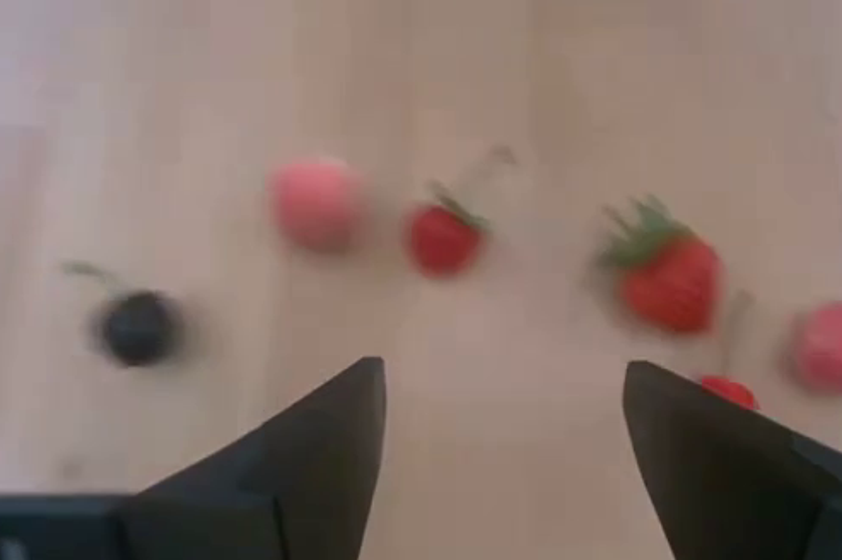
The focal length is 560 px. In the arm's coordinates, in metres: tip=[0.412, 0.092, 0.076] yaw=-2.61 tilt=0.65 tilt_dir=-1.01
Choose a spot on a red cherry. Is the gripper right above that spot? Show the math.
Red cherry: at (443, 238)
Where the gripper would land: (492, 429)
Error right in the picture ≈ -0.017 m
Error up in the picture ≈ 0.062 m
Picture right, in the arm's axes = (cos(yaw), sin(yaw)) = (cos(-2.61), sin(-2.61)) = (-0.862, -0.507)
Picture up, in the arm's axes = (-sin(yaw), cos(yaw)) = (0.507, -0.862)
Move = error right × picture right + error up × picture up = -0.017 × (-0.862, -0.507) + 0.062 × (0.507, -0.862) = (0.046, -0.045) m
Target = tip + move = (0.412, 0.092) + (0.046, -0.045) = (0.458, 0.047) m
Length of the move = √(0.046² + (-0.045)²) = 0.064 m
Lined up (within 0.02 m)? 0.064 ≥ 0.02, so no
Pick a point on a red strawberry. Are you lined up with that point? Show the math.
Red strawberry: at (666, 262)
Where the gripper would land: (492, 429)
Error right in the picture ≈ 0.056 m
Error up in the picture ≈ 0.052 m
Picture right, in the arm's axes = (cos(yaw), sin(yaw)) = (cos(-2.61), sin(-2.61)) = (-0.862, -0.507)
Picture up, in the arm's axes = (-sin(yaw), cos(yaw)) = (0.507, -0.862)
Move = error right × picture right + error up × picture up = 0.056 × (-0.862, -0.507) + 0.052 × (0.507, -0.862) = (-0.022, -0.073) m
Target = tip + move = (0.412, 0.092) + (-0.022, -0.073) = (0.390, 0.019) m
Length of the move = √((-0.022)² + (-0.073)²) = 0.076 m
Lined up (within 0.02 m)? 0.076 ≥ 0.02, so no
